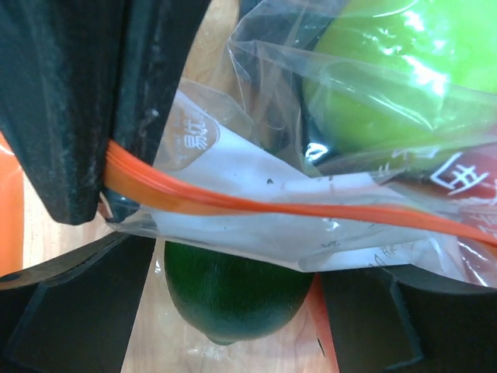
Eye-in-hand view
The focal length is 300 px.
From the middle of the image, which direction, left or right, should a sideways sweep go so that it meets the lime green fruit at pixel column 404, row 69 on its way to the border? Right.
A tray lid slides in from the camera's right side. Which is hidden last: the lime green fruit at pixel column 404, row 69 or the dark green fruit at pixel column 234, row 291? The dark green fruit.
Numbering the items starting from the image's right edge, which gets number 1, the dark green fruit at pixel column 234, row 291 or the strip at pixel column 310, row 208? The strip.
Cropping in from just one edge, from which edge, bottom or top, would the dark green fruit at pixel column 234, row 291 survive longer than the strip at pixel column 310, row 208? Top.
